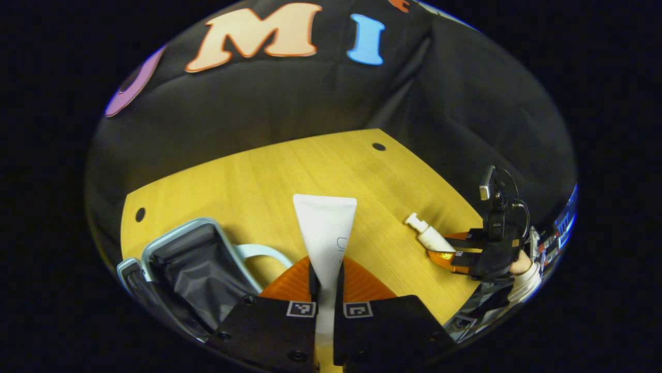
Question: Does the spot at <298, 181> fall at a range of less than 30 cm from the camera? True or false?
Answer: false

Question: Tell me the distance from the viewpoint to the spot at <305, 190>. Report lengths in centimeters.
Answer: approximately 40.8 cm

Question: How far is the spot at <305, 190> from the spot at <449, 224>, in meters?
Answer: approximately 0.435 m

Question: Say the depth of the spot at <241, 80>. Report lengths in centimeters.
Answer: approximately 28.8 cm

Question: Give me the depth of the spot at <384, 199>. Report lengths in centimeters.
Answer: approximately 42.3 cm

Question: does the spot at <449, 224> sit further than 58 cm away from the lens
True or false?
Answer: false

